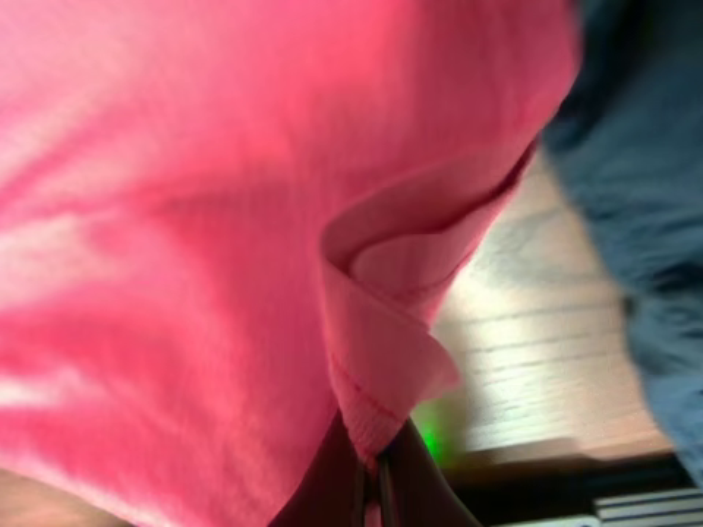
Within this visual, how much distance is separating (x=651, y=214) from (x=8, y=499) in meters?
0.428

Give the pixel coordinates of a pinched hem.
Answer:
(372,365)

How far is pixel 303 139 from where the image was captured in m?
0.160

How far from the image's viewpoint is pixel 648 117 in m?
0.115

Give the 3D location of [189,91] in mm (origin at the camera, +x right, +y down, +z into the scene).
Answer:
(-52, -56, 155)

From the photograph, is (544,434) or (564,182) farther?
(544,434)

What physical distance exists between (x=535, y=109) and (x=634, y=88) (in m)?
0.028

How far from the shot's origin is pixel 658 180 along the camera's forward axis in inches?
4.85

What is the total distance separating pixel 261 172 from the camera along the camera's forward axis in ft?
0.555

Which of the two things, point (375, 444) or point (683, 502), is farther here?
point (683, 502)

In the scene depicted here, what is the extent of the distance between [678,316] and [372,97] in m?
0.121

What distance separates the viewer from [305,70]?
0.484 ft

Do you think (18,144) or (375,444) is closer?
(375,444)

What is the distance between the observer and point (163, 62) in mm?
149

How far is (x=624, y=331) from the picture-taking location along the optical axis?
217 millimetres

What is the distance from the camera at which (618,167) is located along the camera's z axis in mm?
126

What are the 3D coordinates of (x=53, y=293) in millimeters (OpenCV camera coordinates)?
(-128, 13, 208)

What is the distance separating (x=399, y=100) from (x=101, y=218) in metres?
0.122
